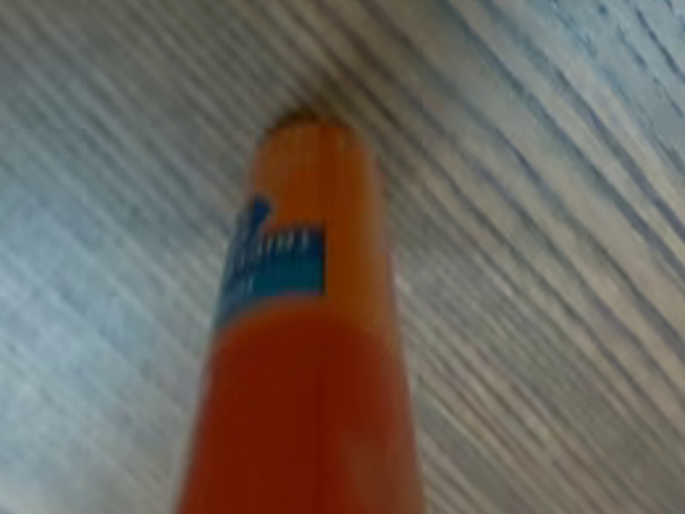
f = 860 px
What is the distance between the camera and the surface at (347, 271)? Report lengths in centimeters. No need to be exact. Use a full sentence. By my estimate, the surface at (347, 271) is 12 cm from the camera.
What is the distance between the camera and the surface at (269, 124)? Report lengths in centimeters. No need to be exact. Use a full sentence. By my estimate, the surface at (269, 124) is 17 cm from the camera.
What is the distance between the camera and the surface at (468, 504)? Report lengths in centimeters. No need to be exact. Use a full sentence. By my estimate, the surface at (468, 504) is 21 cm from the camera.
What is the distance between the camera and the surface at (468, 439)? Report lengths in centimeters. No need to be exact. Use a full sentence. By my estimate, the surface at (468, 439) is 20 cm from the camera.
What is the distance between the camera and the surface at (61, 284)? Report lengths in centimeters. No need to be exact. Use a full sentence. By my estimate, the surface at (61, 284) is 18 cm from the camera.
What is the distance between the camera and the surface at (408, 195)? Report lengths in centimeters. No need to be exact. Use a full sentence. By my estimate, the surface at (408, 195) is 18 cm from the camera.
